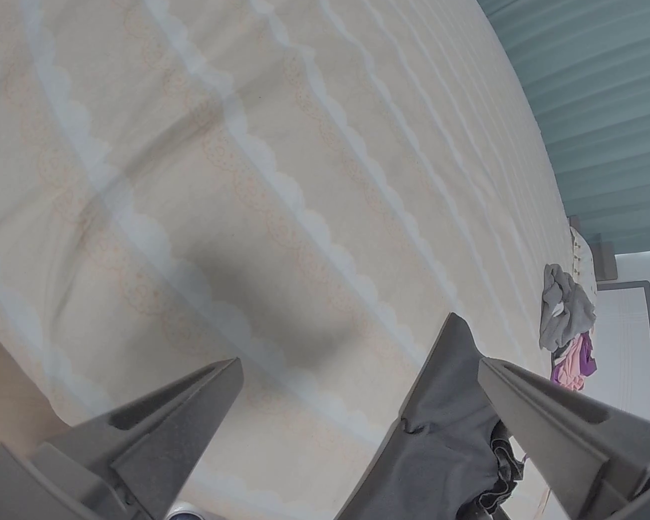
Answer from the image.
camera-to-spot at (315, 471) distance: 15.0 cm
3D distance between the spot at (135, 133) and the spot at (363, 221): 15.3 cm
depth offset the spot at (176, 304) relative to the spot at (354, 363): -5.4 cm
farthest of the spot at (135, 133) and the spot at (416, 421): the spot at (416, 421)
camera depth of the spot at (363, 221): 18.9 cm
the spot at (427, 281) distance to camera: 22.5 cm
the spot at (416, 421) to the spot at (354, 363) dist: 8.3 cm
